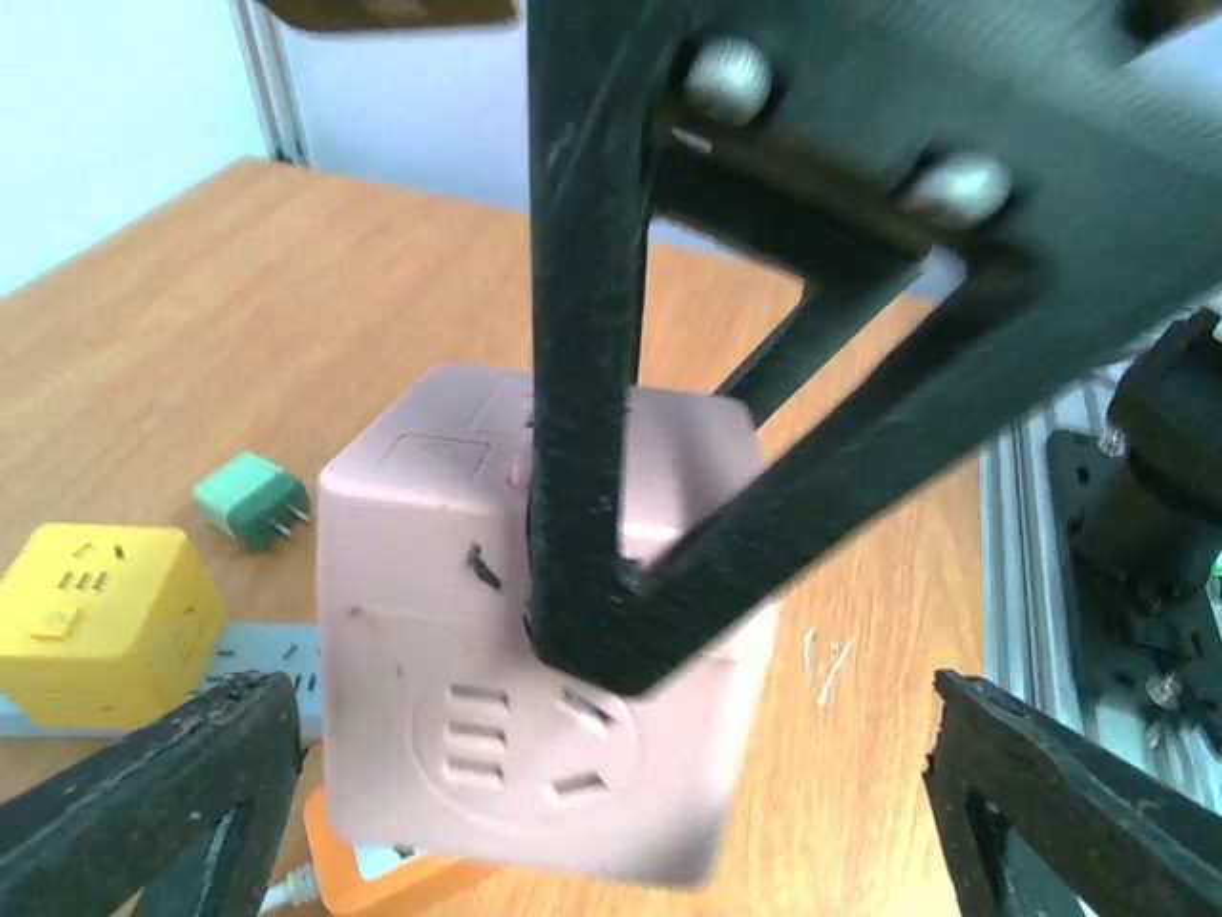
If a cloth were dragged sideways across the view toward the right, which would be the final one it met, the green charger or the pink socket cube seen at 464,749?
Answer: the pink socket cube
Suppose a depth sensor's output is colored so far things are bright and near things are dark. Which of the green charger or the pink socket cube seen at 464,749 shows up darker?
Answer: the pink socket cube
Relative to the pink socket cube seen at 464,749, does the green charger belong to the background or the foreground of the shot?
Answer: the background
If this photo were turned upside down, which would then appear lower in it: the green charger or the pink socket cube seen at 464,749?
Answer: the green charger
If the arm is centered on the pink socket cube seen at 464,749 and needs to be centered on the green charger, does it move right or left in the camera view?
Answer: left
